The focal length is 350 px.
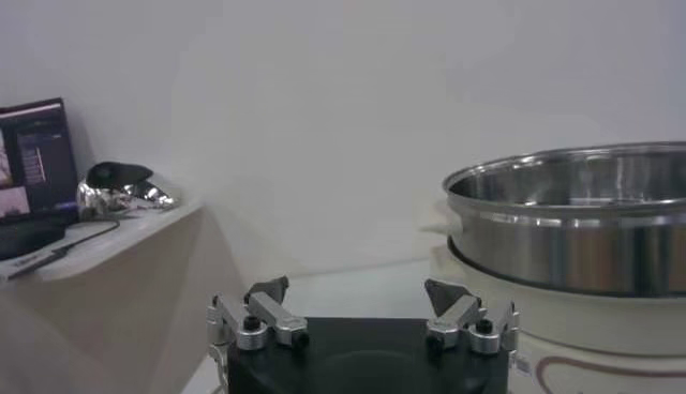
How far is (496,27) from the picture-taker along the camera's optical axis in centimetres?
63.2

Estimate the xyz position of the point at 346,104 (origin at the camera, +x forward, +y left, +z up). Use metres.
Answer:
(0.690, -0.004, 0.184)

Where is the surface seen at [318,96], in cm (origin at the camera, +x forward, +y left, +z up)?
(69.1, 5.1, 19.9)

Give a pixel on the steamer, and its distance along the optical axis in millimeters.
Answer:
[579,229], 271 millimeters

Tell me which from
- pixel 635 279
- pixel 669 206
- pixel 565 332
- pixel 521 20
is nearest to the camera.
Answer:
pixel 669 206

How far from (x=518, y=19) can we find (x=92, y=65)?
0.841 metres

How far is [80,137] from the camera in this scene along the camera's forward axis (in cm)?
76.3

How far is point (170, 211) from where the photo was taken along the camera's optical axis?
672 mm

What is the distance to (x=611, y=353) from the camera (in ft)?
0.945

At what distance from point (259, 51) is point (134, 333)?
74.1cm

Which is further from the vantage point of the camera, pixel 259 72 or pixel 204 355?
pixel 204 355

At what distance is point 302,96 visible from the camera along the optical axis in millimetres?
694

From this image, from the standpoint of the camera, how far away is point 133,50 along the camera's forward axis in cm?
70.7

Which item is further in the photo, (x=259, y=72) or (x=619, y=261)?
(x=259, y=72)

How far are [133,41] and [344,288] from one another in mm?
649

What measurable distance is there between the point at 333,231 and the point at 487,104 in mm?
395

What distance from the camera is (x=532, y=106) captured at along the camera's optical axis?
0.658 m

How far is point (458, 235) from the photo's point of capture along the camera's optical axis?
15.05 inches
